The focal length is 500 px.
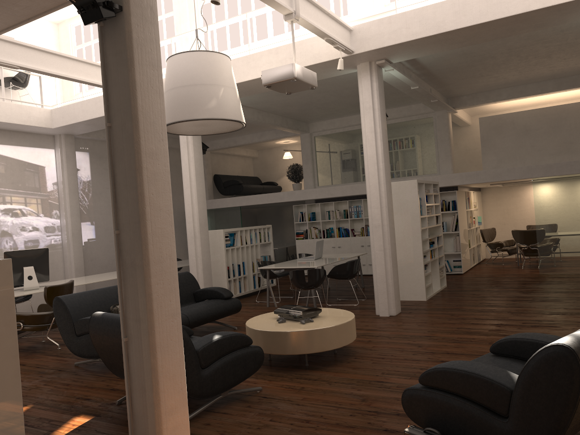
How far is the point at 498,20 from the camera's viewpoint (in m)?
8.11

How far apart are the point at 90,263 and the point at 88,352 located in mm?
8568

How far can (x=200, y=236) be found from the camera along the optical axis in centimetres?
1223

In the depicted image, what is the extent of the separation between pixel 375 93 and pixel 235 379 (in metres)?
6.37

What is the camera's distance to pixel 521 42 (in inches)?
409

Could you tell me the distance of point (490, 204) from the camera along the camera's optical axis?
60.8 feet

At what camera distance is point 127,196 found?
14.3 feet

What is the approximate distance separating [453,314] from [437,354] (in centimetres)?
271

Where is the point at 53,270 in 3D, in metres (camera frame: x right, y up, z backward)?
(-6.77, -1.52, -14.38)

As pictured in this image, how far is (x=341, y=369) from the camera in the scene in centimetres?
673

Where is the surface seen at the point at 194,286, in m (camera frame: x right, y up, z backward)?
(-1.94, -1.40, -10.22)

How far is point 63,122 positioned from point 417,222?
9501 millimetres

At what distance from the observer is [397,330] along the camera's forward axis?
8.63 metres

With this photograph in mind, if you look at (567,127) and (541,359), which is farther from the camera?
(567,127)

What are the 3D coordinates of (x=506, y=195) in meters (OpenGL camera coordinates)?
(7.87, 0.81, -18.25)

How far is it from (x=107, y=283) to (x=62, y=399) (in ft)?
33.0

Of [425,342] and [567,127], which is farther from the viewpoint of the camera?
[567,127]

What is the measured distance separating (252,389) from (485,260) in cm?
1412

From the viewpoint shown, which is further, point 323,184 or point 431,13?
point 323,184

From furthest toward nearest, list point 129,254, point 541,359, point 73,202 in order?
point 73,202 > point 129,254 > point 541,359

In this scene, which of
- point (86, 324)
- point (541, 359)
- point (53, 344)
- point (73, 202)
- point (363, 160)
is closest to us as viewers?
point (541, 359)

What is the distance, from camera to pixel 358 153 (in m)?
17.0

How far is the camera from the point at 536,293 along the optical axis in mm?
11075
